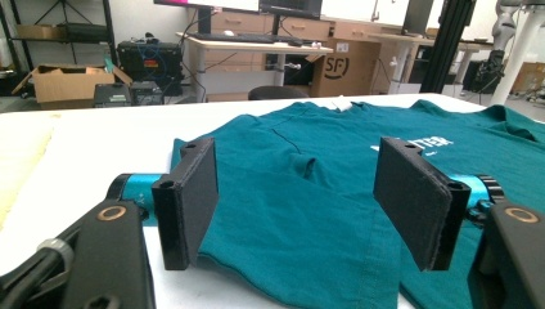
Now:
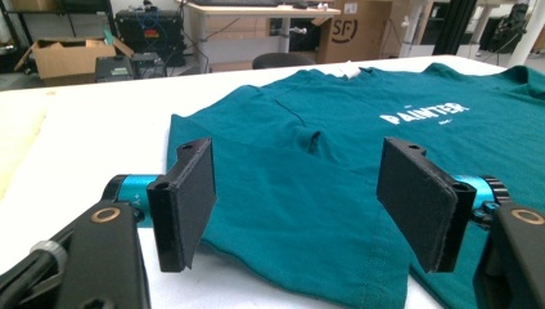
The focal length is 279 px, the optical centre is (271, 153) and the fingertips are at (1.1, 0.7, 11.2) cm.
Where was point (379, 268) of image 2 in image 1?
[371, 286]
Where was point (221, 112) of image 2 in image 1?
[221, 139]
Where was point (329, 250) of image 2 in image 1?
[324, 268]
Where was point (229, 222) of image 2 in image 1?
[229, 239]
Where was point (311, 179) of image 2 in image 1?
[307, 202]
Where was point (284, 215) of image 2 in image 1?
[281, 235]
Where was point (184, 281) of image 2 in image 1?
[185, 294]
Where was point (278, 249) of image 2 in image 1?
[275, 266]
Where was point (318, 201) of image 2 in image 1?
[313, 223]
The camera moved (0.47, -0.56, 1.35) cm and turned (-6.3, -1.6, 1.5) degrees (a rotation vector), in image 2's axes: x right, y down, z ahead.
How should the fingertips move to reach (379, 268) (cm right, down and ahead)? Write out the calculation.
In image 1: (371, 286)
Lens distortion: small
Corrected for the turn = (371, 286) rotated by (6.3, 1.6, -1.5) degrees = (378, 249)
Disparity in y = 249 − 268 = -19 px
Pixels from centre = 249 − 153 = 96 px
Depth = (focal length × move down − pixels from centre × move ahead) / disparity = (279 × (-0.56) − 96 × 1.35) / (-19) = (-156.24 − 129.6) / (-19) = -285.84 / (-19) = 15.0 cm
Right of the camera = (x − centre x) × depth / focal length = (379 − 271) × 15.0 / 279 = 5.8 cm
Down from the camera = (y − centre y) × depth / focal length = (268 − 153) × 15.0 / 279 = 6.2 cm
Offset = (right, down, depth) − fingertips = (5.8, 6.2, 15.0) − (1.1, 0.7, 11.2) = (4.7, 5.5, 3.8) cm
Between the fingers? no
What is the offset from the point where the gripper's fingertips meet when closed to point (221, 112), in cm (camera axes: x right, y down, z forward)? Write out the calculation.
In image 1: (221, 139)
Lens distortion: small
Corrected for the turn = (221, 139) rotated by (6.3, 1.6, -1.5) degrees = (228, 109)
Disparity in x = 228 − 221 = 7 px, too small to triangulate
Estimated depth ≈ 30.0 cm
Right of the camera = (x − centre x) × depth / focal length = (221 − 271) × 30.0 / 279 = -5.4 cm
Down from the camera = (y − centre y) × depth / focal length = (112 − 153) × 30.0 / 279 = -4.4 cm
Offset = (right, down, depth) − fingertips = (-5.4, -4.4, 30.0) − (1.1, 0.7, 11.2) = (-6.5, -5.1, 18.8) cm
Between the fingers? no
